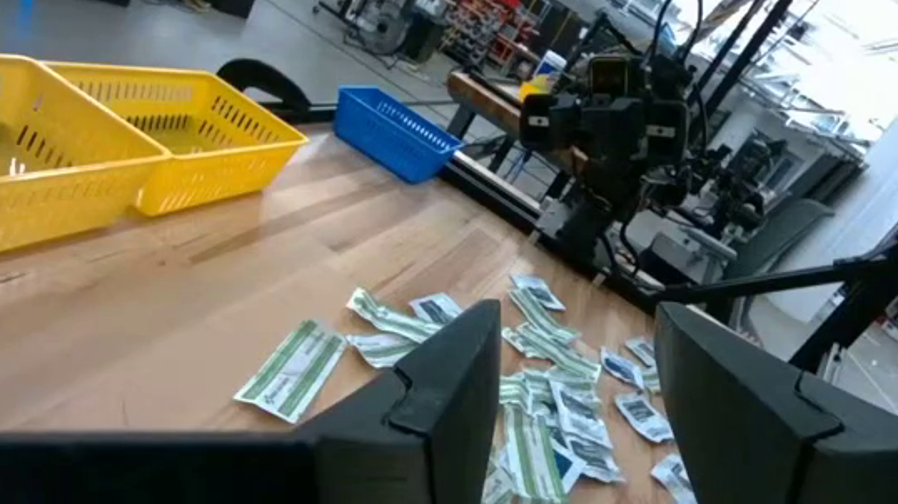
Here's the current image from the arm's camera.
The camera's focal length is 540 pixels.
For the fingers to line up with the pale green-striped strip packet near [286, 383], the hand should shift 14.9 cm left.
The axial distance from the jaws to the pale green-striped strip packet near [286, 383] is 16.3 cm.
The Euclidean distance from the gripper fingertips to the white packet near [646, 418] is 42.6 cm.
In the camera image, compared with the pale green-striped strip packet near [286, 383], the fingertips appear higher.
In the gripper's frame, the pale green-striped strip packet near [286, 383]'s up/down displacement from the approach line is 12.8 cm down.
